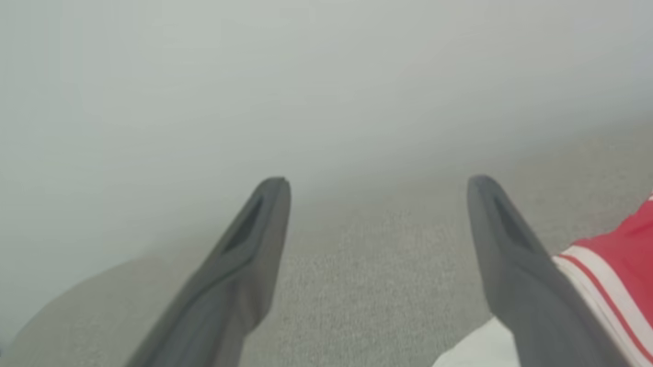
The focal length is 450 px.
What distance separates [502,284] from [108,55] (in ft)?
1.57

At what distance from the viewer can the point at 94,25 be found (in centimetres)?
44.8

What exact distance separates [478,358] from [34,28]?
0.48 m

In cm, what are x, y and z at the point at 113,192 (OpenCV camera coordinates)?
(-24.8, 1.0, 56.8)

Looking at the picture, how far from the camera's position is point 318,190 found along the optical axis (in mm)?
556

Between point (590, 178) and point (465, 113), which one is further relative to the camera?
point (465, 113)

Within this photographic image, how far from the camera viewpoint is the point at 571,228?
0.28m

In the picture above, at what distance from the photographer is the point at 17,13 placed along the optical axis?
443 millimetres

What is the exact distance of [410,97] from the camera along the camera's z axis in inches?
18.93

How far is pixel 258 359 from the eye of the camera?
28.1 cm

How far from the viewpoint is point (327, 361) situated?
0.867 ft

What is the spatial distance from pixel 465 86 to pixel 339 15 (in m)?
0.15

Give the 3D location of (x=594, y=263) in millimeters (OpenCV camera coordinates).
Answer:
(158, 48, 249)

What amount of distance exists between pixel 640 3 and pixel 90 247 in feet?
2.32

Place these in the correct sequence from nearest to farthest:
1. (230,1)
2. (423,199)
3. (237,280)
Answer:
(237,280), (423,199), (230,1)

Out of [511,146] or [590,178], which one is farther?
[511,146]

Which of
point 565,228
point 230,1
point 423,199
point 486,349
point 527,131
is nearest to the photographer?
point 486,349

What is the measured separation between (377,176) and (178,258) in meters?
0.24

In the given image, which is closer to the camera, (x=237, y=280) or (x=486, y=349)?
(x=237, y=280)

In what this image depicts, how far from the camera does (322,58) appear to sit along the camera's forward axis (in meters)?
0.46

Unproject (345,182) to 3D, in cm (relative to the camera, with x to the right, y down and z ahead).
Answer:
(2.2, -0.1, 54.9)

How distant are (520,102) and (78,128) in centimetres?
48.2

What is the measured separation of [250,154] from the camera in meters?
0.53
